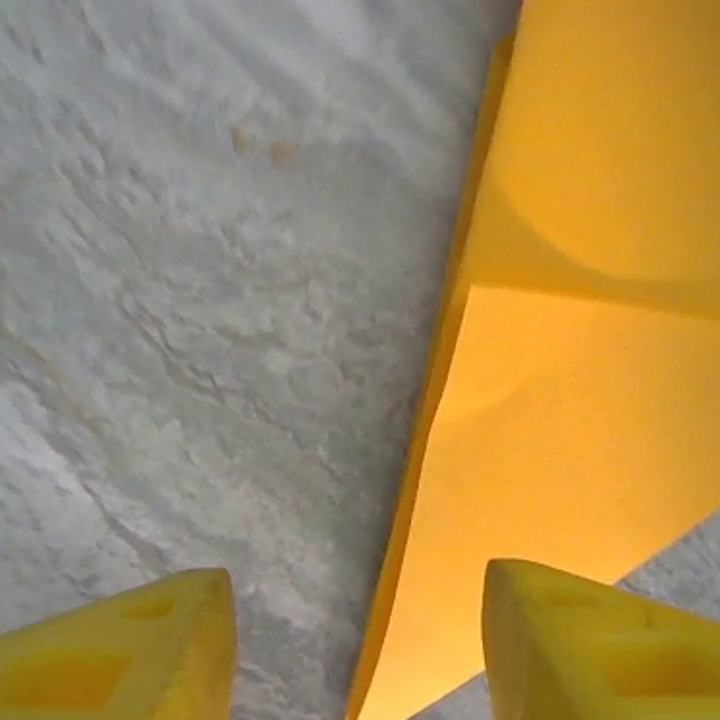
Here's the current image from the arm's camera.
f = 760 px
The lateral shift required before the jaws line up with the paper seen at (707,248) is 6.5 cm right.
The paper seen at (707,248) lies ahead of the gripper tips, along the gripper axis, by 6.1 cm.
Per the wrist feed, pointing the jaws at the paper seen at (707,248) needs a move up.
